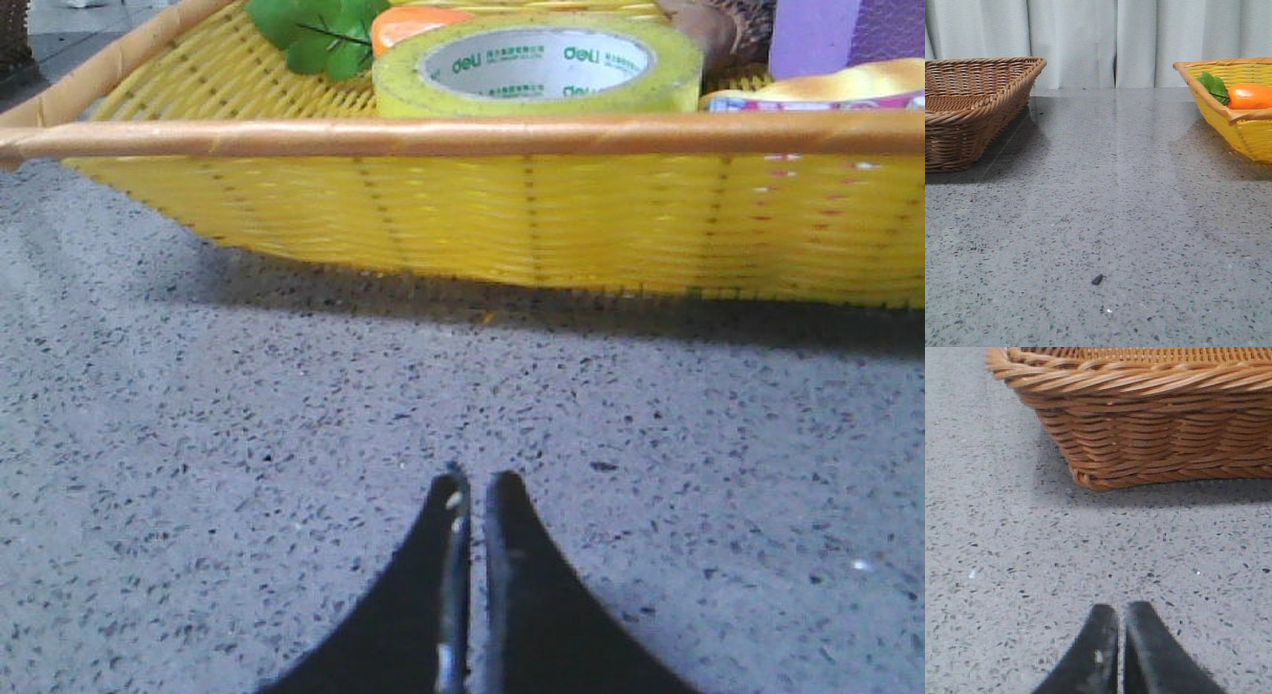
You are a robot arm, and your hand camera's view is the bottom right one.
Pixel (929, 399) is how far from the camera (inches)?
The camera is 13.5 in from pixel (929, 399).

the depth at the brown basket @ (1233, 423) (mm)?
It's about 204 mm away.

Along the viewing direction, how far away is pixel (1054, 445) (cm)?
It's 28.7 cm away.

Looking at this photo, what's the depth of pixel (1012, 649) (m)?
Somewhere near 0.171 m.

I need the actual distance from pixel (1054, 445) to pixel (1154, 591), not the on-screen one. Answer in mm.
About 126 mm.

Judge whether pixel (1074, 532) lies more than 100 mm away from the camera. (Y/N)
Y.

